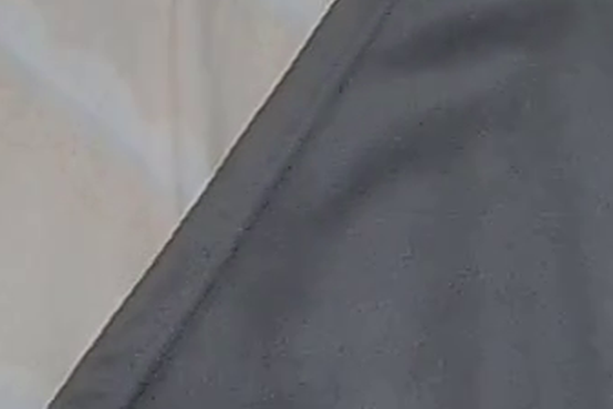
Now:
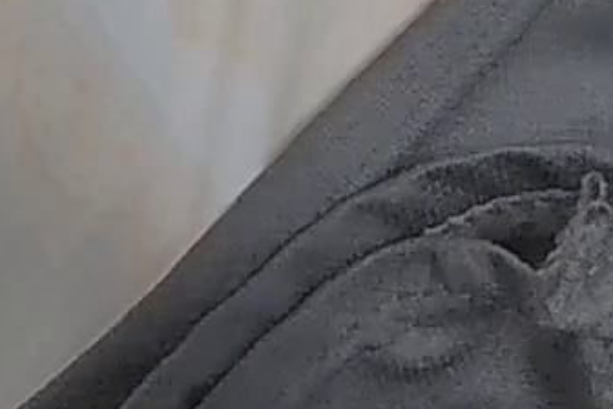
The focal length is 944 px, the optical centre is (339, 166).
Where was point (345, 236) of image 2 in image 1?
[271, 207]
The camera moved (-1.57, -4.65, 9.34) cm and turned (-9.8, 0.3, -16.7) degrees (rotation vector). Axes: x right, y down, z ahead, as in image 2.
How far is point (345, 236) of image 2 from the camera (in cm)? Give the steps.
Same point in image 1: (271, 207)
Lens distortion: small
Without the rotation = (271, 207) rotated by (9.8, -0.3, 16.7) degrees = (280, 25)
Disparity in y = 25 − 236 = -211 px
Pixels from centre = 25 − 166 = -141 px
Depth = (focal length × move down − pixels from centre × move ahead) / disparity = (944 × (-4.65) − (-141) × 9.34) / (-211) = (-4389.6 − (-1316.94)) / (-211) = -3072.66 / (-211) = 14.6 cm
